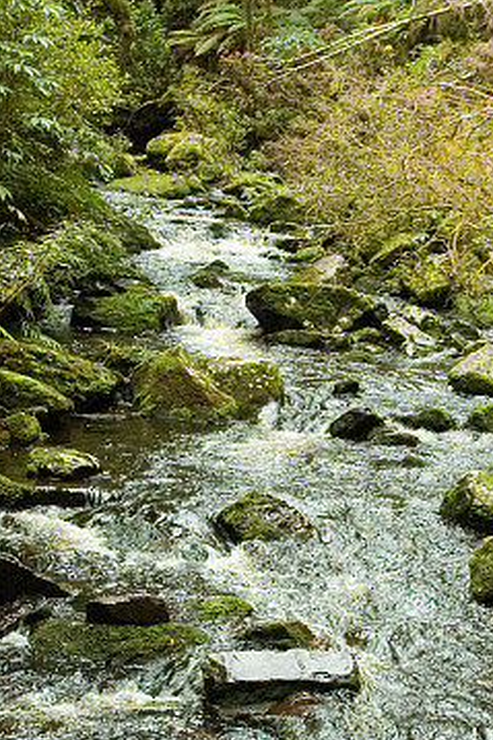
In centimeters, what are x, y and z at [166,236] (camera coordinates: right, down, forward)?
(-123, -201, 1629)

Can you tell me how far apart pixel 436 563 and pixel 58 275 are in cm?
634

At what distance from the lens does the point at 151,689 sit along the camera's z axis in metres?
4.90

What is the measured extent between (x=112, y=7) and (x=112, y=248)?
12.6m

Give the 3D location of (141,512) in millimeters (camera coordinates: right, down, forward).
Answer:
(-733, 1002, 7084)

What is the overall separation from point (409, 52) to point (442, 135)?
9636 millimetres

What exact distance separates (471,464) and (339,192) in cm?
743

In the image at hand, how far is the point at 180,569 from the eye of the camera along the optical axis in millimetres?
6300

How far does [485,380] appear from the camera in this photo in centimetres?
1027

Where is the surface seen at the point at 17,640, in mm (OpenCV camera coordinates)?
(-1218, 1439, 5330)

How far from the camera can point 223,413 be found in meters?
9.40

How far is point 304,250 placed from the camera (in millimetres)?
15806

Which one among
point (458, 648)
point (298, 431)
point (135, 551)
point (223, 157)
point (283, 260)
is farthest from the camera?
point (223, 157)

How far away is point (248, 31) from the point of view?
78.5 ft

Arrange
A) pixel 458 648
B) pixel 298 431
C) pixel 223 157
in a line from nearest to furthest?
pixel 458 648
pixel 298 431
pixel 223 157

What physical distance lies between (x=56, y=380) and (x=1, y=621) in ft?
13.5

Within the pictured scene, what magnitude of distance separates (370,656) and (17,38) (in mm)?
6475

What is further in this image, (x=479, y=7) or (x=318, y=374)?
(x=479, y=7)

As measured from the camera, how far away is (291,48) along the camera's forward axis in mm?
22754

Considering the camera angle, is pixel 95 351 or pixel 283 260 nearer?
pixel 95 351

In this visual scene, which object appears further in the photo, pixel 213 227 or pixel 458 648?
pixel 213 227

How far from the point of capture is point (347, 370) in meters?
11.0

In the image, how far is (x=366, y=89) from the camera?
16313 mm
